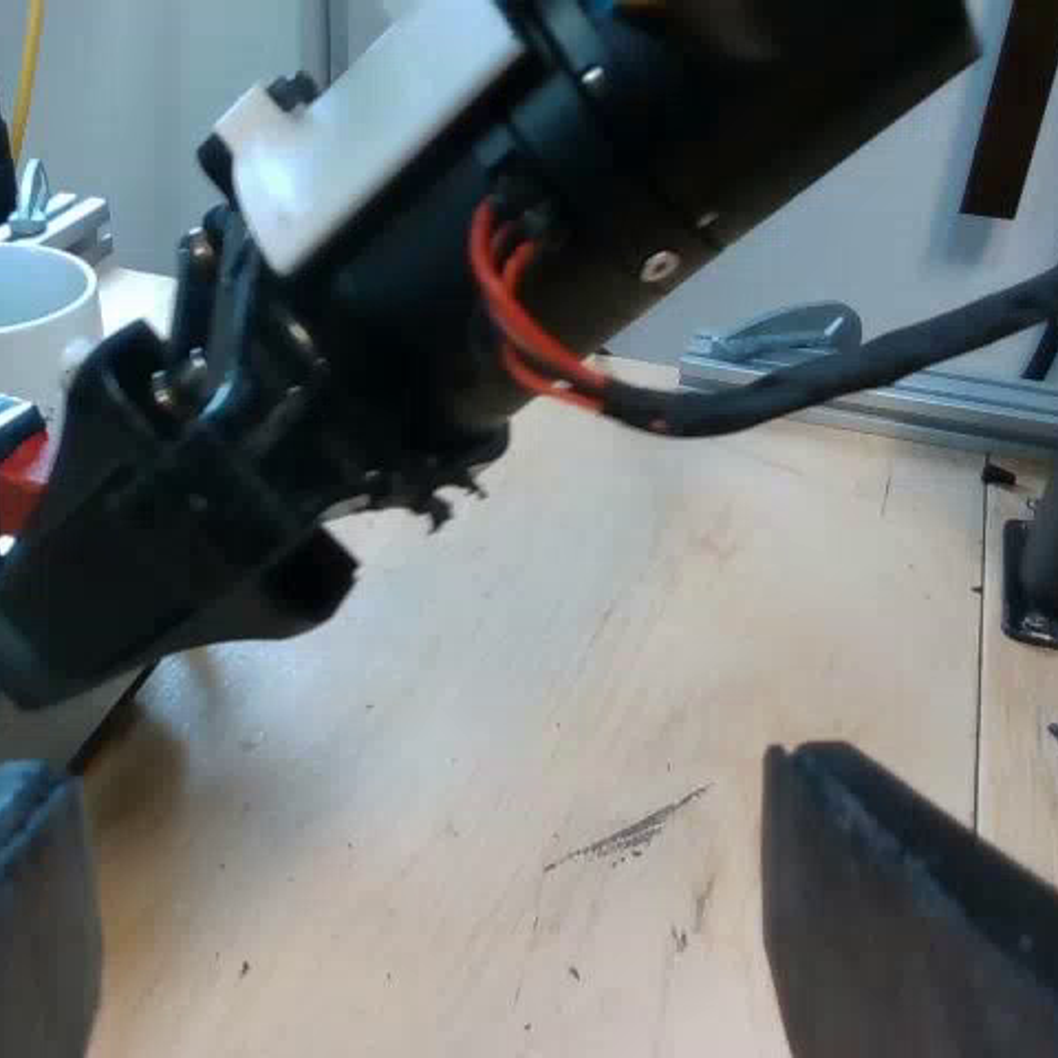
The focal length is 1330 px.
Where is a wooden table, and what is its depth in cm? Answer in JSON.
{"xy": [587, 662], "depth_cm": 45.5}
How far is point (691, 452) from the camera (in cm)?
57.6
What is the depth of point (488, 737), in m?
0.423
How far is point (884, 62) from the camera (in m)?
0.184
